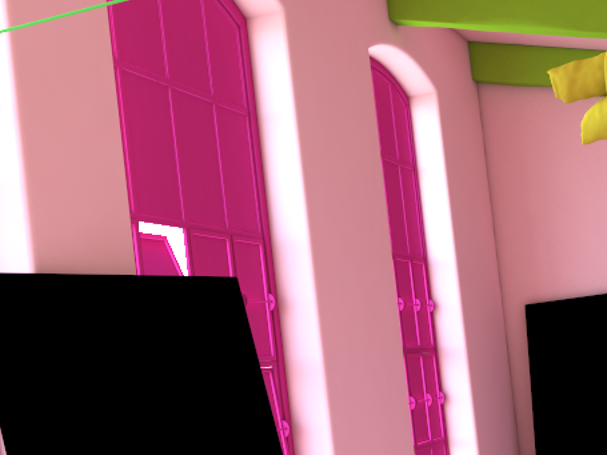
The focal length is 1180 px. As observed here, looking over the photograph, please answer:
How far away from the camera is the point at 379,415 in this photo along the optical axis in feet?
19.4

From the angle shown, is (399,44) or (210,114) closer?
(210,114)

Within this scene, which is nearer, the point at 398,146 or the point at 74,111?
the point at 74,111

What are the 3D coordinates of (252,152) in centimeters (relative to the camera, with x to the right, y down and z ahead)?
(-23, -34, 556)

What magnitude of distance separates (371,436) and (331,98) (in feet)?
5.55

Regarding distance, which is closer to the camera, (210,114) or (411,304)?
(210,114)

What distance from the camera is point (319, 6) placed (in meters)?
6.03

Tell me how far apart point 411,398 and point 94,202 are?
3.50 meters

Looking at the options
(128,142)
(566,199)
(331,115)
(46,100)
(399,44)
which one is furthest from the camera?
(566,199)

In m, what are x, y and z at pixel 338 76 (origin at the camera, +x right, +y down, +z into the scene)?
(0.18, -0.76, 6.12)

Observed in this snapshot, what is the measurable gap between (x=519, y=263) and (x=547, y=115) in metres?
1.08

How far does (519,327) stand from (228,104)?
3778mm

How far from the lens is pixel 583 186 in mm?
8331

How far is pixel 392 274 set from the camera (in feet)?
21.1

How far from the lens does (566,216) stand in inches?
329

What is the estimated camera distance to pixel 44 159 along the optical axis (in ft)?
12.2

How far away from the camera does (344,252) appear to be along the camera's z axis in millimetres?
5835

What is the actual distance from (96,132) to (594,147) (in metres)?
5.11

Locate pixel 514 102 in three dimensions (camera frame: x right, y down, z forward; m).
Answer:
(1.53, -0.91, 8.59)

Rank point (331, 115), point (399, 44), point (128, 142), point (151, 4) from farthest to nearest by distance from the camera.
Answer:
point (399, 44), point (331, 115), point (151, 4), point (128, 142)

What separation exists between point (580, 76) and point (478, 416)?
512cm

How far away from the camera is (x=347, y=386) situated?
5606 mm

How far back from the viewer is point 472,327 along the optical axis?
25.3 ft
